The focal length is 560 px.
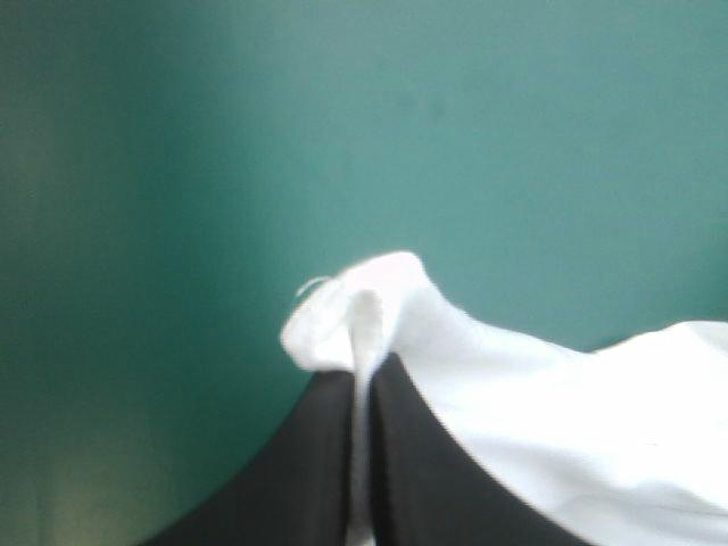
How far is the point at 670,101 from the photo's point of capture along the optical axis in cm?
40.5

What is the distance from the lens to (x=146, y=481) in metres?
0.337

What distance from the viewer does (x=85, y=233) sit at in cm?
36.0

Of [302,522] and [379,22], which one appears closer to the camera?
[302,522]

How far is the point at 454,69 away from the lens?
399mm

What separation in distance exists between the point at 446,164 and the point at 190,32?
0.197 metres

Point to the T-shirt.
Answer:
(375,303)

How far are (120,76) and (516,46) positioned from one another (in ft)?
0.904

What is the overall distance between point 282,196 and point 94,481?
0.671ft

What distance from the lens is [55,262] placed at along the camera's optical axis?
35.6cm

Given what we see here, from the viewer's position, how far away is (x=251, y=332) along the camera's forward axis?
1.170ft

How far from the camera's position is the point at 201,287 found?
0.360 m

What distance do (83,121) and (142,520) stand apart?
0.252 metres

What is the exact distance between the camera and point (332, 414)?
9.0cm

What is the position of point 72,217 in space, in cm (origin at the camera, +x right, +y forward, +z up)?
(-18.3, 36.1, 1.7)

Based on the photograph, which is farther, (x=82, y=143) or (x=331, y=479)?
(x=82, y=143)

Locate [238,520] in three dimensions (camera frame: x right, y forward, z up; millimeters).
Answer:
(-13, 62, -30)

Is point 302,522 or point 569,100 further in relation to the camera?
point 569,100
